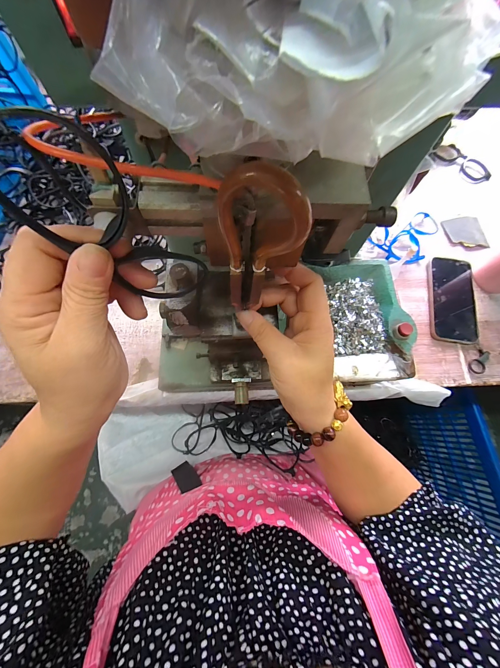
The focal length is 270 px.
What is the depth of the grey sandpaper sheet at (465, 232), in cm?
51.9
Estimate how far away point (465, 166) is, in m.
0.58
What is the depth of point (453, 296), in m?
0.47
